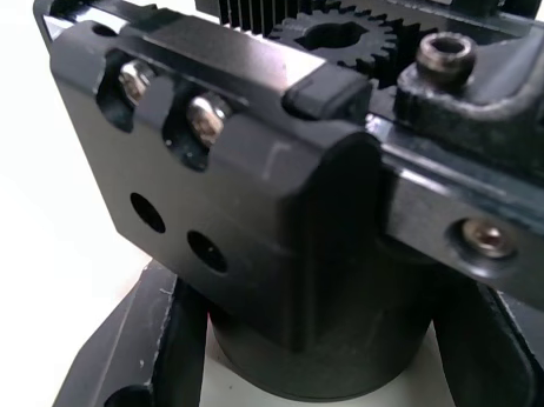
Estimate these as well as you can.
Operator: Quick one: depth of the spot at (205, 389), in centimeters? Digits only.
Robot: 8.9
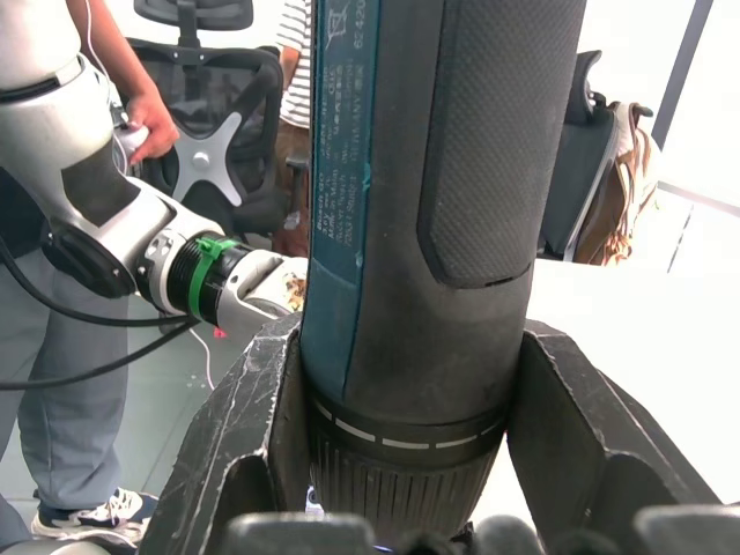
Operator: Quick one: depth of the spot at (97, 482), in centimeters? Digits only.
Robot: 87.4
